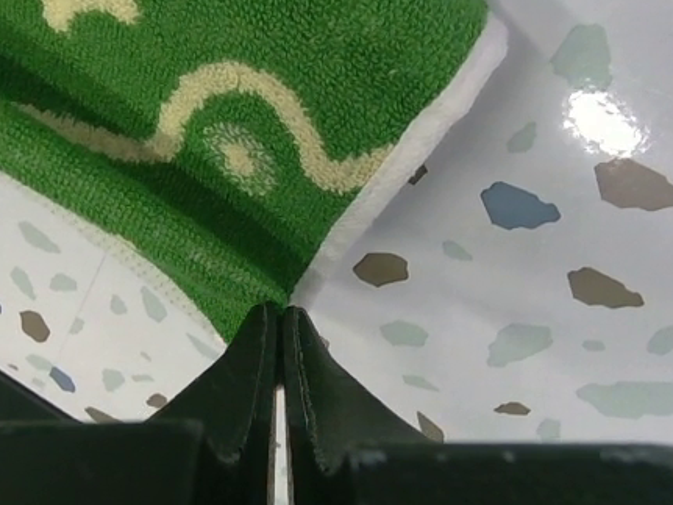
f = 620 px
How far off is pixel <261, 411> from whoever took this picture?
That's 8.5cm.
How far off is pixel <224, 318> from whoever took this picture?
That's 15.8cm.
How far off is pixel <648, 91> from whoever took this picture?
That's 13.1cm.
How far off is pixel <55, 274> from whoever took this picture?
That's 22.2cm.
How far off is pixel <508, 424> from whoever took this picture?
That's 20.2cm.
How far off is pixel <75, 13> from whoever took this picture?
That's 13.8cm.
